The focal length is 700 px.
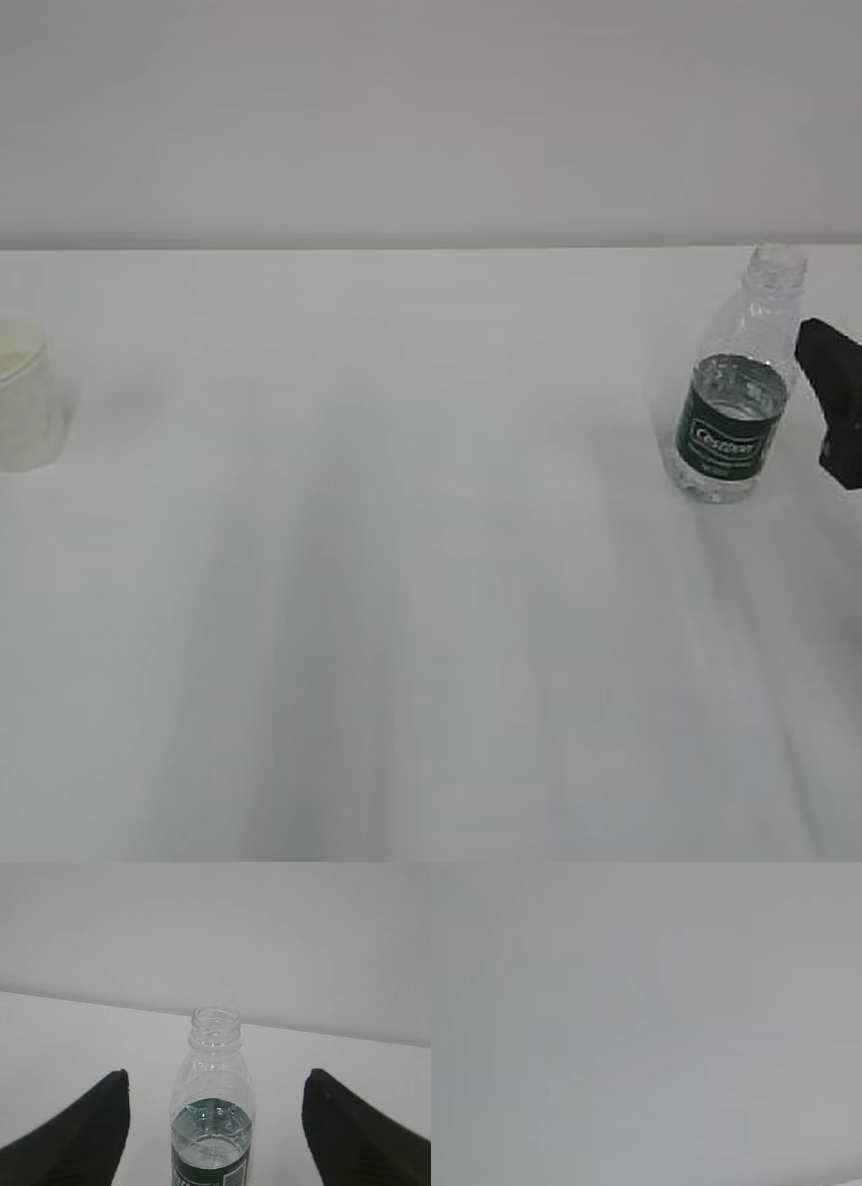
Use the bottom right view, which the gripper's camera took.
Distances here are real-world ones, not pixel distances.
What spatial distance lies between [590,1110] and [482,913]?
6.90 inches

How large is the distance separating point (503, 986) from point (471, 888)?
7.1 centimetres

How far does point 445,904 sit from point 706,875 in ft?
0.577

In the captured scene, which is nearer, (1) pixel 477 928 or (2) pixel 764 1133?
(1) pixel 477 928

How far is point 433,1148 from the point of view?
1.907ft

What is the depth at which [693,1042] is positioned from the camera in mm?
544

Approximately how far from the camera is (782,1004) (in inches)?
20.95

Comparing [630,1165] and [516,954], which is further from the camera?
[630,1165]

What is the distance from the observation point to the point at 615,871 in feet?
1.587

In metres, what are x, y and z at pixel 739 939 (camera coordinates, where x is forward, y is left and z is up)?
(0.508, -0.067, 0.060)

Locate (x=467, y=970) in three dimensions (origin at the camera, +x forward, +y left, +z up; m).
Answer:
(0.514, 0.125, 0.037)

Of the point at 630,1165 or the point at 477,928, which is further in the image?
the point at 630,1165

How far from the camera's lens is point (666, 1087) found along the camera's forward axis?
1.844 ft

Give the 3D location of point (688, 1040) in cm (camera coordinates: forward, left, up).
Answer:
(54.3, -3.2, -1.3)

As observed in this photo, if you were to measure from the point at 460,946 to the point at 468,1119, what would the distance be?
145 millimetres

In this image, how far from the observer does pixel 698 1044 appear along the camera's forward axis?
21.49 inches

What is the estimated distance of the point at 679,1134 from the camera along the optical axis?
1.913ft

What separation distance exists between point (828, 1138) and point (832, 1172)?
0.126ft

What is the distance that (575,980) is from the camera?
1.702 feet

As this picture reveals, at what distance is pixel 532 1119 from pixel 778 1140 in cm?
20.6

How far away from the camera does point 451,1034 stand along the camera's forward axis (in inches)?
21.13
